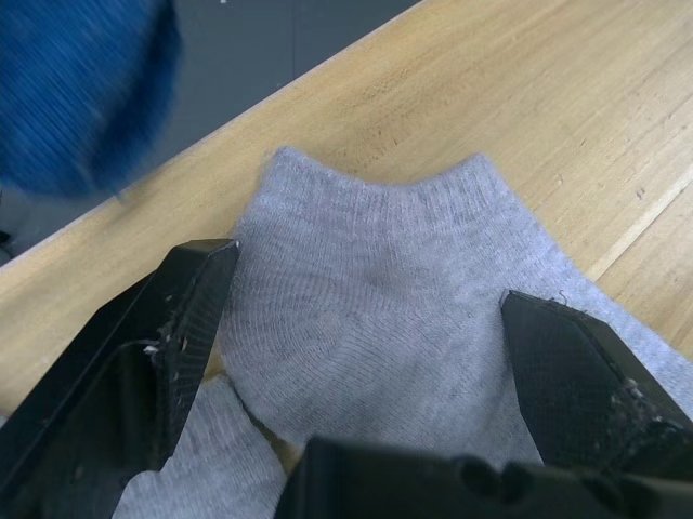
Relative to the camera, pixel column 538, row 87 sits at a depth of 14.5cm.
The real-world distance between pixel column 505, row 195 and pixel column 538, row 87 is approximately 5.0cm.
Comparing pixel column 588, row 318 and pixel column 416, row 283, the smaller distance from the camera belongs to pixel column 588, row 318.
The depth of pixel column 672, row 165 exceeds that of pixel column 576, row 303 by 2.7cm.
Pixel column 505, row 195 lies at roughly 12.3cm from the camera.
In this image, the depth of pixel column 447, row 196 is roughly 11.8cm.
